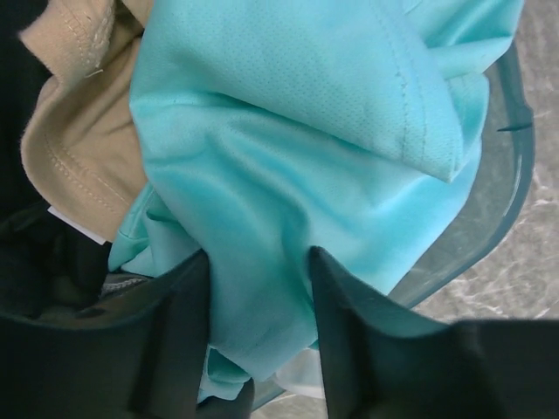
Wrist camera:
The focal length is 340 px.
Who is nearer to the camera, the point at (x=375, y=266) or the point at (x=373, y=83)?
The point at (x=373, y=83)
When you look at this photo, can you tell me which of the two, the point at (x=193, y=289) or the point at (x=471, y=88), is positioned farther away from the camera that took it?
The point at (x=471, y=88)
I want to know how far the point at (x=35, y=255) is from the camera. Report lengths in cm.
17.6 centimeters
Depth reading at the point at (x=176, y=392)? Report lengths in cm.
9.2 centimeters
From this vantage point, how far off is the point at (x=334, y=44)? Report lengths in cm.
10.4 centimeters
